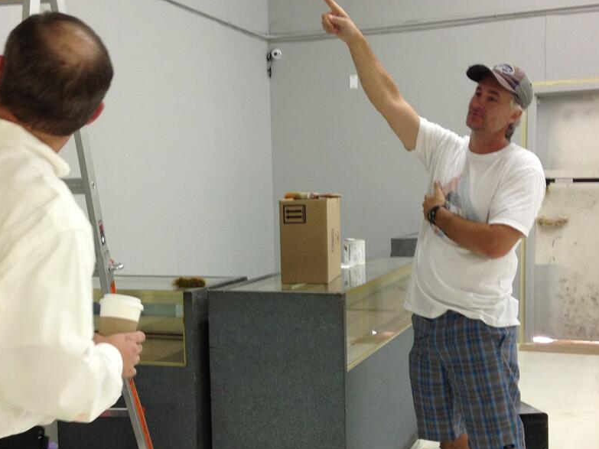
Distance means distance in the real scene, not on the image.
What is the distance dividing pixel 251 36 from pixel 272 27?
0.37 metres

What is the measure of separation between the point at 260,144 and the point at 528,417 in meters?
4.03

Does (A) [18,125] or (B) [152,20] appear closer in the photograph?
(A) [18,125]

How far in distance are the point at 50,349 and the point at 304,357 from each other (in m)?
1.51

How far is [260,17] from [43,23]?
569 centimetres

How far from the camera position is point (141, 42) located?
4942mm

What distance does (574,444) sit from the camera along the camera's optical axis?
145 inches

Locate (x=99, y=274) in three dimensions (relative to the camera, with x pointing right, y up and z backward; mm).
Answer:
(-625, -158, -2343)

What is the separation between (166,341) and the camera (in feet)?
8.80

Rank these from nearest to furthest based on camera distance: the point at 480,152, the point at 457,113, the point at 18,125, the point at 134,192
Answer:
the point at 18,125 < the point at 480,152 < the point at 134,192 < the point at 457,113

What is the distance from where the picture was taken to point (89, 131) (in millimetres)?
4340

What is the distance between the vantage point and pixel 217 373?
103 inches

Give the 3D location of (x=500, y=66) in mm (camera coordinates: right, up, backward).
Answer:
(618, 485, -2353)

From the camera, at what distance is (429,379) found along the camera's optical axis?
2.41m

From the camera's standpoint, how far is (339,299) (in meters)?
2.47

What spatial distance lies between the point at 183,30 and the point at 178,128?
0.71 metres

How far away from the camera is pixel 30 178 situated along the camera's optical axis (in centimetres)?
114

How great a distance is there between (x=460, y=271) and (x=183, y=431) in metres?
1.15

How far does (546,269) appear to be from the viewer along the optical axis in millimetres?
6136

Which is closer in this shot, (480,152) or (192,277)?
(480,152)

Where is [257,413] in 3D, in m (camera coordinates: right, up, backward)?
(-0.15, -0.66, -2.58)

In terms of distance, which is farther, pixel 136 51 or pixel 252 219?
pixel 252 219

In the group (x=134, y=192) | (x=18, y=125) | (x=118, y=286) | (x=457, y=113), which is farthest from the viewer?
(x=457, y=113)
